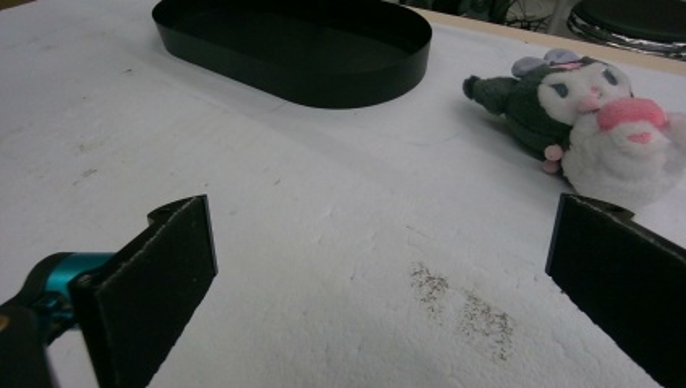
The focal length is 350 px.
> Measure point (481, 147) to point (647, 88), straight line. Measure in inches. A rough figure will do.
Going straight from point (481, 147) to point (647, 88) covers 7 in.
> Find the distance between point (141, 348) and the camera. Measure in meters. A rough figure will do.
From the viewpoint of this photo, point (141, 348) is 0.06 m away.
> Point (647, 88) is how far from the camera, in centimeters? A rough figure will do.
Along the camera's viewing axis, point (647, 88) is 28 cm out.
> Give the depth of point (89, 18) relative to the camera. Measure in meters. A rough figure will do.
Point (89, 18) has a depth from the camera of 0.43 m.
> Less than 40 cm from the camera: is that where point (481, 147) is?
Yes.
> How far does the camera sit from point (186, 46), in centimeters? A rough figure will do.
In camera coordinates, point (186, 46) has a depth of 32 cm.
